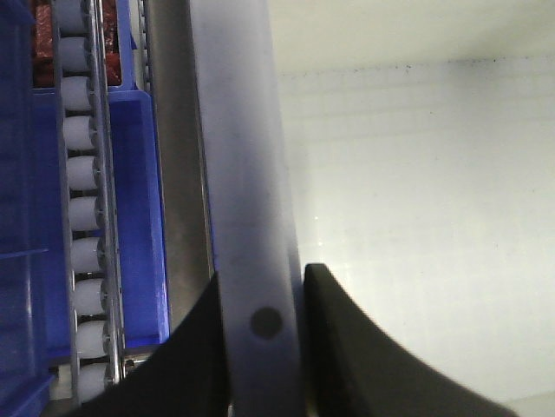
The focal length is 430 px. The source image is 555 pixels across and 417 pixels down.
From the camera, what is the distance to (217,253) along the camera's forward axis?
9.0 cm

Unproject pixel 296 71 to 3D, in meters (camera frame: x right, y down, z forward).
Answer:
(0.021, -0.084, 0.310)

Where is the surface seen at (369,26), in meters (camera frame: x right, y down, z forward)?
(0.062, -0.097, 0.259)

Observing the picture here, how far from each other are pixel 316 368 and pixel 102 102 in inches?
13.90

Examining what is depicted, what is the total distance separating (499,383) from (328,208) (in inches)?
6.90

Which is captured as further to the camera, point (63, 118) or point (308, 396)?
point (63, 118)

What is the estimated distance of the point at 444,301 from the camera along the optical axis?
31.1 centimetres

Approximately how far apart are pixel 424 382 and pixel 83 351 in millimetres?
352

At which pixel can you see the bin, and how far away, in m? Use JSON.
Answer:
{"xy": [416, 200], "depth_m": 0.317}

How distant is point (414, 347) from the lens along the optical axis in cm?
30.4

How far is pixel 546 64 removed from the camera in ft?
1.094

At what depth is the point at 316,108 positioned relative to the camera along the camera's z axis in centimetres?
31.6

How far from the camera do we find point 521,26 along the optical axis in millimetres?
282

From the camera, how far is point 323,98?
0.317 metres

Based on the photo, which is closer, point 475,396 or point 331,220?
point 475,396

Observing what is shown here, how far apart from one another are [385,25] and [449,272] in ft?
0.588

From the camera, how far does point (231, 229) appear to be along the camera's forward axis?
9.2cm
